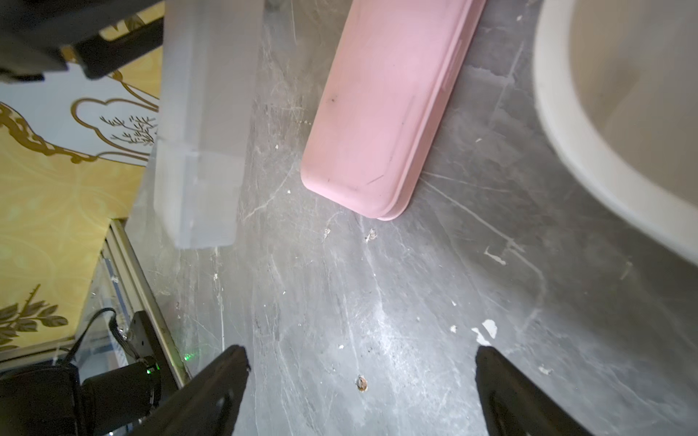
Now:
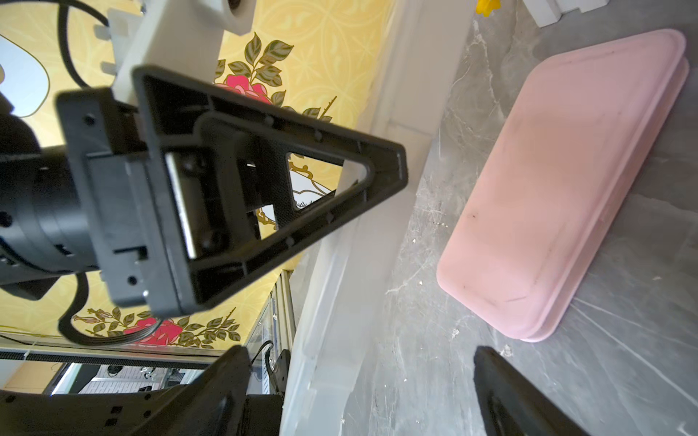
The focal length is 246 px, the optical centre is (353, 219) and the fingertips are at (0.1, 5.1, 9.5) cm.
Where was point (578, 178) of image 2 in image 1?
[426, 41]
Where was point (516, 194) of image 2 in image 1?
[372, 69]
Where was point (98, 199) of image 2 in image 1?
out of view
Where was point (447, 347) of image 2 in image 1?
[321, 248]
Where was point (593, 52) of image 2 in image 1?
out of view
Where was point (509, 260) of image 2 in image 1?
[368, 141]
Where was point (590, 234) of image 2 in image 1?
[435, 101]
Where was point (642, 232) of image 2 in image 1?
[470, 101]
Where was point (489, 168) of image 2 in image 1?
[344, 45]
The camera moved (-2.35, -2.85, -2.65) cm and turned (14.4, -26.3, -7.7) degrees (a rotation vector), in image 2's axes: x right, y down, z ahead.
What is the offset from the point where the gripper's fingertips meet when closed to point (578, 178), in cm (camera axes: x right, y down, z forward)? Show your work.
Match in image 1: (426, 41)
Lens distortion: small, but non-square pixels can throw off triangulation
Depth ≈ 15.9 cm
Right of the camera ≈ 14.6 cm
Down from the camera ≈ -2.4 cm
Offset = (right, down, depth) - fingertips = (14.6, -2.4, 15.9) - (0.1, 5.1, 9.5) = (14.5, -7.5, 6.4) cm
Would the fingertips close on that exact spot? no
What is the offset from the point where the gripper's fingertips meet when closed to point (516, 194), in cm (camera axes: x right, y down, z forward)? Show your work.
Match in image 1: (372, 69)
Lens distortion: small, but non-square pixels can throw off triangulation
Depth ≈ 18.6 cm
Right of the camera ≈ 12.3 cm
Down from the camera ≈ -1.7 cm
Offset = (right, down, depth) - fingertips = (12.3, -1.7, 18.6) - (0.1, 5.1, 9.5) = (12.2, -6.8, 9.1) cm
Would the fingertips close on that exact spot? no
